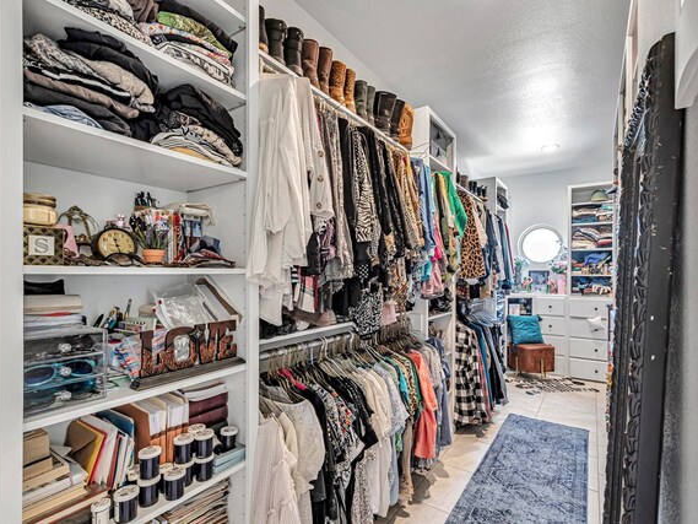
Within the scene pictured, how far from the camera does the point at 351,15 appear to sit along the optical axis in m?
2.04

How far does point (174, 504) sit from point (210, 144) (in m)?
1.10

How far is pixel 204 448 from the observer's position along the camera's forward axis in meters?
1.18

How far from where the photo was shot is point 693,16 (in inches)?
15.9

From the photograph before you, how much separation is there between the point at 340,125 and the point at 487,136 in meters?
2.82

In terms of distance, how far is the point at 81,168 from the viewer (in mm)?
1189

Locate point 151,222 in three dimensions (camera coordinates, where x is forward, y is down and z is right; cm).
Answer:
(120, -13, -63)

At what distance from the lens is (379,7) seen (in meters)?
1.97

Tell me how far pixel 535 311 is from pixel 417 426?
3397 mm

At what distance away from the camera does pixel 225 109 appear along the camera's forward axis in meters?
1.28

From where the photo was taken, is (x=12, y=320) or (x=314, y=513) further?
(x=314, y=513)

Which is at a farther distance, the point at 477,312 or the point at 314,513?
the point at 477,312

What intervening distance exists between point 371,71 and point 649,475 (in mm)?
2722

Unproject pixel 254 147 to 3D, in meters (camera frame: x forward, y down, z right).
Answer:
(1.31, -0.40, -0.33)

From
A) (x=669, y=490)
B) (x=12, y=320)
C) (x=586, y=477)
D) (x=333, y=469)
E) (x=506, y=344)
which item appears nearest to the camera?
(x=669, y=490)

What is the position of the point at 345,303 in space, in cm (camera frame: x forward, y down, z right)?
(161, 18, -1)

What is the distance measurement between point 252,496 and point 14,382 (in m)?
0.84

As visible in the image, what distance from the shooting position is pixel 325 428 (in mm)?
1438

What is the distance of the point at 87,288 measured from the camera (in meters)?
1.21

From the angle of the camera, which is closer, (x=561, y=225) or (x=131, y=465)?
(x=131, y=465)

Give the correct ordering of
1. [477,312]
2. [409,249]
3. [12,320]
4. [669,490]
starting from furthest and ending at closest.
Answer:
[477,312] > [409,249] > [12,320] > [669,490]

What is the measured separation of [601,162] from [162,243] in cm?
541

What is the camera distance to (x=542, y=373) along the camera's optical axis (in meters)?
4.39
